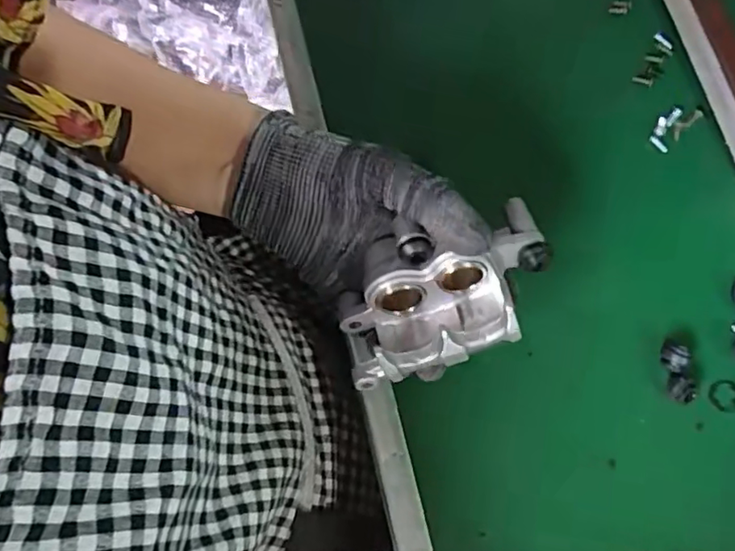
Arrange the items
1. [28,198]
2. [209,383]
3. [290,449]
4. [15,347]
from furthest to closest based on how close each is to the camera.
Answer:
[290,449] → [209,383] → [28,198] → [15,347]

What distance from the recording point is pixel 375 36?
0.423 metres

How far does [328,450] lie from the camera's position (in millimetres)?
377

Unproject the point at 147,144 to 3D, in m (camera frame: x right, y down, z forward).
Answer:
(-0.106, -0.064, 0.310)

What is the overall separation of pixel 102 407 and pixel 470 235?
6.17 inches

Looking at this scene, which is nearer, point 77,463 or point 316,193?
point 77,463

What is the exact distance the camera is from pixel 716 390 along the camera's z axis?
327 mm

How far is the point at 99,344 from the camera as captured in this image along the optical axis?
210 millimetres

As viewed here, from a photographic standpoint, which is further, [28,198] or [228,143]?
[228,143]

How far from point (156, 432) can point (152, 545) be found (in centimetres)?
3.9

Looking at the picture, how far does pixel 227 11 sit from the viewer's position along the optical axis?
95.5 centimetres

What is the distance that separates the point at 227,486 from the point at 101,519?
0.077m

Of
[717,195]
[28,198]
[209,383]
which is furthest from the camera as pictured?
[717,195]

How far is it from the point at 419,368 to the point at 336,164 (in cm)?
10.6

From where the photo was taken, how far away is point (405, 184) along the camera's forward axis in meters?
0.268

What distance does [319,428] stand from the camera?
0.380m

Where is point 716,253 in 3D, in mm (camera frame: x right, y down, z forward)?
(219, -14, 347)

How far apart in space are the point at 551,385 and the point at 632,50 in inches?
9.40

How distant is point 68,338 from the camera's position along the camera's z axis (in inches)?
8.00

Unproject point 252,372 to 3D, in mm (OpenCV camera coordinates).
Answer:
(-58, 50, 315)

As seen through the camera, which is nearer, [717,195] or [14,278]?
[14,278]

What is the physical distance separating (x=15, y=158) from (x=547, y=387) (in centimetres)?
27.6

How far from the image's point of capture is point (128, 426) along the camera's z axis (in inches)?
8.65
